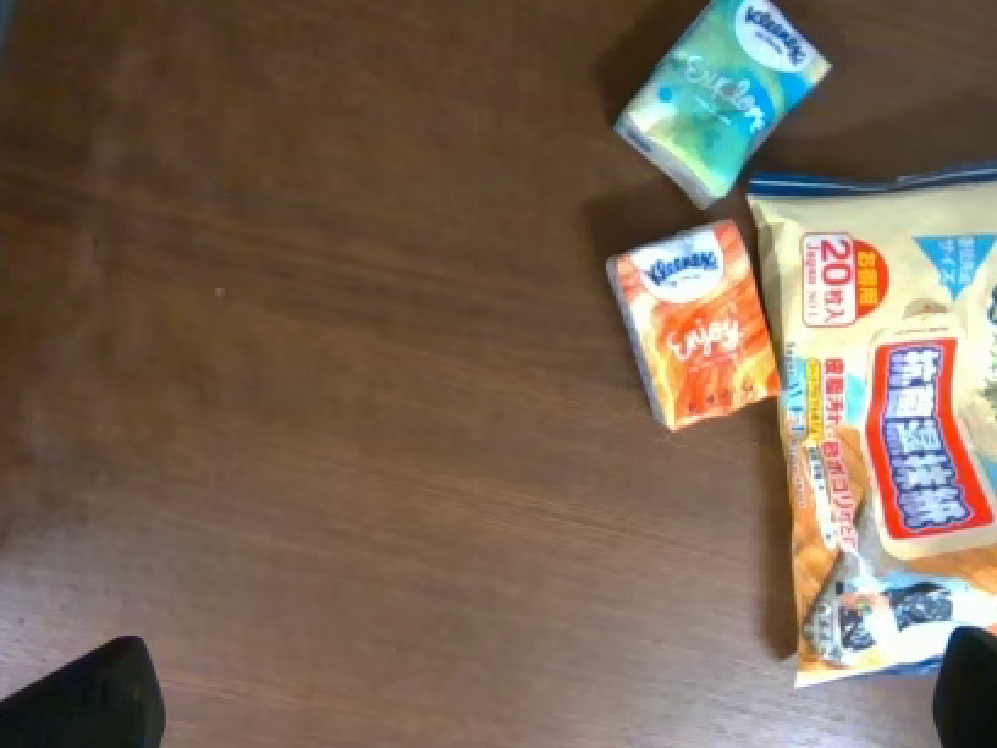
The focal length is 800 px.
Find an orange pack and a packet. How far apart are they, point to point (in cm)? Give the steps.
Orange pack: at (685, 287), depth: about 31.1 cm
Packet: at (912, 262), depth: about 31.9 cm
Difference across the image: about 9.4 cm
Depth difference = 31.9 - 31.1 = 0.8 cm
Distance = sqrt(difference across the image^2 + depth difference^2) = sqrt(9.4^2 + 0.8^2) = 9.4 cm
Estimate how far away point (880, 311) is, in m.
0.322
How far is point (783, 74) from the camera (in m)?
0.309
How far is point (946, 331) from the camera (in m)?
0.329
